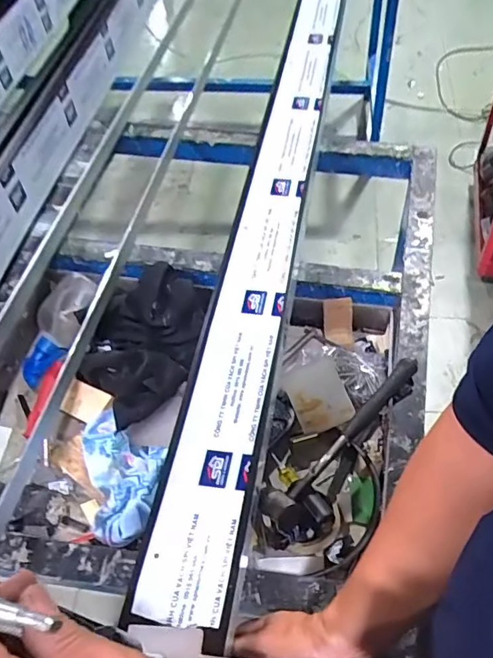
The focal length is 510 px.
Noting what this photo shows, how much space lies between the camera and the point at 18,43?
1289 mm

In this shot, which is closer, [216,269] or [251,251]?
[251,251]

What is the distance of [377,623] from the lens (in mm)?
388

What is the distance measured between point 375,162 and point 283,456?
0.623 m

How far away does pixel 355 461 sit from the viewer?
26.94 inches

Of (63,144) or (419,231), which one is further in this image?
(63,144)

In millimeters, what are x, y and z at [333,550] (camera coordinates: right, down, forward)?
(108, 276, 588)

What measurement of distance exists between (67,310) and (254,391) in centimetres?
37.0

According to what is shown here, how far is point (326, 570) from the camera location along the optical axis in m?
0.568

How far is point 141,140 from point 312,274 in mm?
510

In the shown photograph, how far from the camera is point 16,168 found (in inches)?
35.15

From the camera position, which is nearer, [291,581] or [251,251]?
[291,581]

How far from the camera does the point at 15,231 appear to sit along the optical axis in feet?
2.908

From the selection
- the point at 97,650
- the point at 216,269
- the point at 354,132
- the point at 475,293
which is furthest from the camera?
the point at 354,132

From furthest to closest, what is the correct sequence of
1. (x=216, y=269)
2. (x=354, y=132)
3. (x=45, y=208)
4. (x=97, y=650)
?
(x=354, y=132) > (x=45, y=208) > (x=216, y=269) > (x=97, y=650)

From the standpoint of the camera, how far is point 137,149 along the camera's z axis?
1.141 meters

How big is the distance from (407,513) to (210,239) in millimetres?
1946

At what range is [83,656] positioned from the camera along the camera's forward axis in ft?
0.666

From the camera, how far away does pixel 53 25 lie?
1.505 metres

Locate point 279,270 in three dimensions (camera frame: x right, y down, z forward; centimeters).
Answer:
(4.9, -7.4, 74.6)

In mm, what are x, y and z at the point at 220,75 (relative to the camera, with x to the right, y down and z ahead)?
(-98, -1093, 2618)

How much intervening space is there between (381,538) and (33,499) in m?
0.468

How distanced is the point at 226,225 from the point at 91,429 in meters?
1.752
